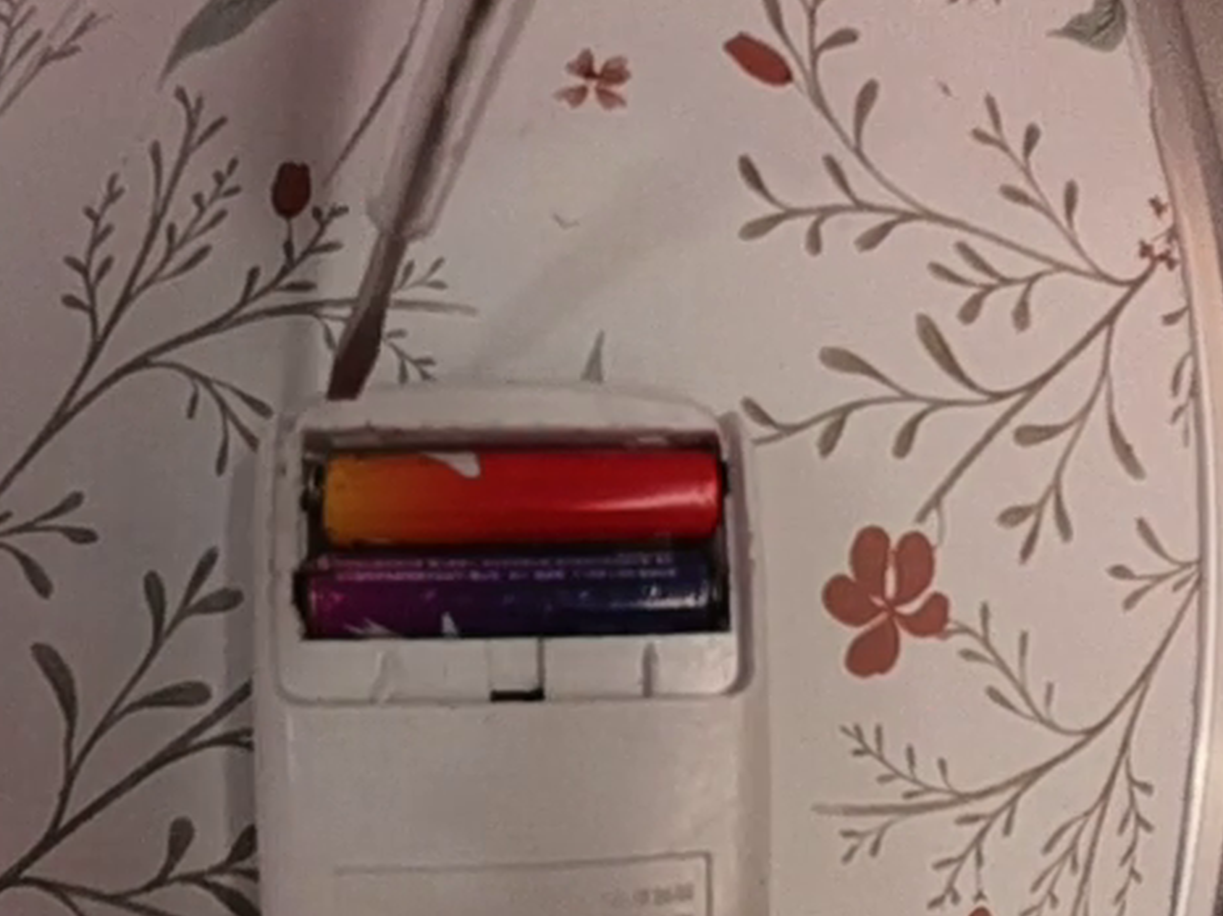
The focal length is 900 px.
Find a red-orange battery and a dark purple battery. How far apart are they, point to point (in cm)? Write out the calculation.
Red-orange battery: pixel (507, 497), depth ≈ 9.2 cm
Dark purple battery: pixel (618, 591), depth ≈ 9.1 cm
Offset across the image ≈ 1.5 cm
Depth offset = 9.2 - 9.1 = 0.1 cm
Distance = sqrt(offset across the image^2 + depth offset^2) = sqrt(1.5^2 + 0.1^2) = 1.5 cm
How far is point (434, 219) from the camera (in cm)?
11.1
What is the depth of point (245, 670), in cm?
10.2
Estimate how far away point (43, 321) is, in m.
0.11
